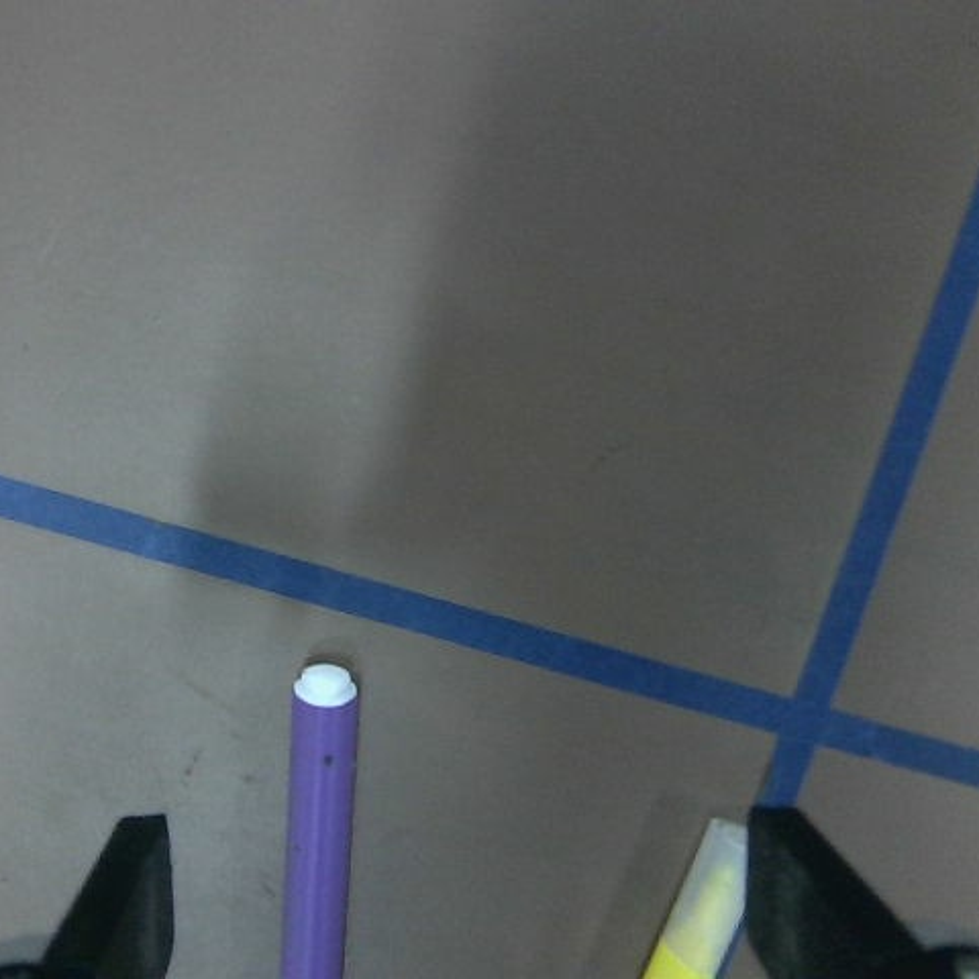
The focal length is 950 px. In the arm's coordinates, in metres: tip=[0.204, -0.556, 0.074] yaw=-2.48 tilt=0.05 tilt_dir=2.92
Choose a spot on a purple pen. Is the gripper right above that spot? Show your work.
Purple pen: at (319, 835)
Where the gripper would land: (420, 675)
Offset right in the picture: about -0.026 m
Offset up in the picture: about -0.037 m
Picture right, in the arm's axes = (cos(yaw), sin(yaw)) = (cos(-2.48), sin(-2.48)) = (-0.789, -0.614)
Picture up, in the arm's axes = (-sin(yaw), cos(yaw)) = (0.614, -0.789)
Move = offset right * picture right + offset up * picture up = -0.026 * (-0.789, -0.614) + (-0.037) * (0.614, -0.789) = (-0.002, 0.045) m
New position = tip + move = (0.204, -0.556) + (-0.002, 0.045) = (0.202, -0.511) m
Distance to move = sqrt((-0.002)^2 + 0.045^2) = 0.045 m
Lined up (within 0.02 m)? 0.045 >= 0.02, so no
